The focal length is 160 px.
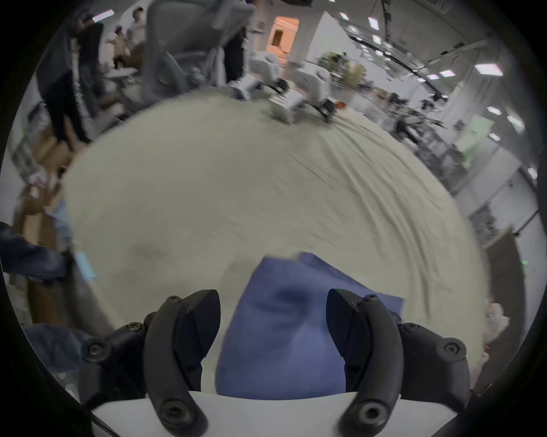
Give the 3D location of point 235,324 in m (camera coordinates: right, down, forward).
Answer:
(-0.039, 0.109, 0.140)

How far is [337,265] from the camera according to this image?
20.4cm

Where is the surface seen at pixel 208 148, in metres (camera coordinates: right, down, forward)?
(-0.122, -0.131, 0.266)

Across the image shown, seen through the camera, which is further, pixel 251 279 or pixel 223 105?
pixel 223 105

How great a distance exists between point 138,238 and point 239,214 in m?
0.143

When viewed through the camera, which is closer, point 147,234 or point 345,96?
point 147,234

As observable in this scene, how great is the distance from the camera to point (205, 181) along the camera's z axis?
22.7 cm

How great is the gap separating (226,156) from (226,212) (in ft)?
0.389

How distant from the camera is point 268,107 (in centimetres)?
41.3

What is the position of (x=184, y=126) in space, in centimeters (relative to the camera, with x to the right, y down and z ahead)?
(-20.2, -21.0, 29.2)

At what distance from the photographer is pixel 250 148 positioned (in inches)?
11.36

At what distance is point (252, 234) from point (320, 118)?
0.468m

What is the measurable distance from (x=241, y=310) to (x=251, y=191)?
162mm

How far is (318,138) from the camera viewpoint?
1.214 ft

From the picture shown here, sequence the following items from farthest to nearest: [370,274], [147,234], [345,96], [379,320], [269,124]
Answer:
[345,96] → [269,124] → [370,274] → [147,234] → [379,320]

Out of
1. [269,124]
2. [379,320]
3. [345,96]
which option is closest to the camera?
[379,320]

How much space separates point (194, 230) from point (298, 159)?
0.227 metres

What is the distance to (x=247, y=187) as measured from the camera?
0.782ft

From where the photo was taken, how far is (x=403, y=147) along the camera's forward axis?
61.8cm

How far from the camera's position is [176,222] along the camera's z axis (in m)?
0.184

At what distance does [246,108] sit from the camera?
38.2 centimetres

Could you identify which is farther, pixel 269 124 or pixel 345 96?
pixel 345 96

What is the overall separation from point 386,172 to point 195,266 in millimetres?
502
